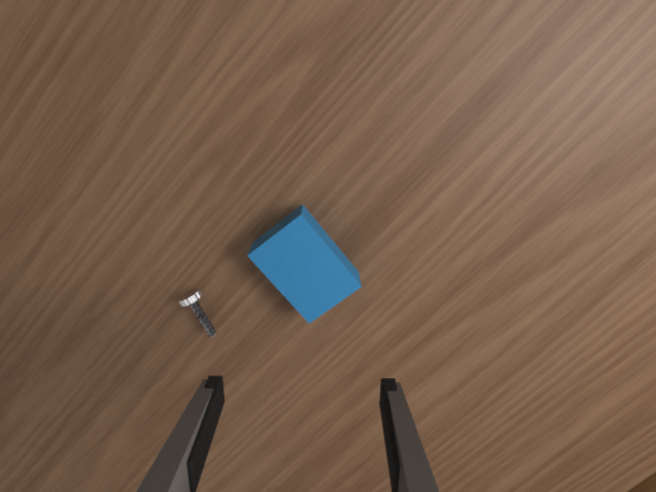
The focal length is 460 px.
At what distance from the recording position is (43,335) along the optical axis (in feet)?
1.007

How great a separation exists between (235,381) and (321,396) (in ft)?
0.201

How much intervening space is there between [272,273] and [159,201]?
8.1 cm

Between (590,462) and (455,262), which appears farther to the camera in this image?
(590,462)

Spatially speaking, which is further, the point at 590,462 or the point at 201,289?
the point at 590,462

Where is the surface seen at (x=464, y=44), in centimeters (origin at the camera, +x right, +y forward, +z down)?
(7.4, 25.0, -10.9)

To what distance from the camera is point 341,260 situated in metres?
0.273

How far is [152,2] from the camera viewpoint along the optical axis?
241 mm

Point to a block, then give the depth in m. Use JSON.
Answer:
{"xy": [304, 264], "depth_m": 0.269}

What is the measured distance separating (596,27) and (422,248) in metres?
0.152

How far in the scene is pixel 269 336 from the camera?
1.018 ft

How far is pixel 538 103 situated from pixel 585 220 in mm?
81

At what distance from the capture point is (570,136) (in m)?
0.268

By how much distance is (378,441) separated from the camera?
34.3 centimetres

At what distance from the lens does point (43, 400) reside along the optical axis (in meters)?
0.325

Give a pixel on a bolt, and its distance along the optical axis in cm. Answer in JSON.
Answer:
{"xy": [197, 310], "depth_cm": 29.2}

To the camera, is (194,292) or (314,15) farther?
(194,292)

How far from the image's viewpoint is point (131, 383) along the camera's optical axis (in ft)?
1.054

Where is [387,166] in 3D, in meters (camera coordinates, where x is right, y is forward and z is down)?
(0.035, 0.272, -0.047)
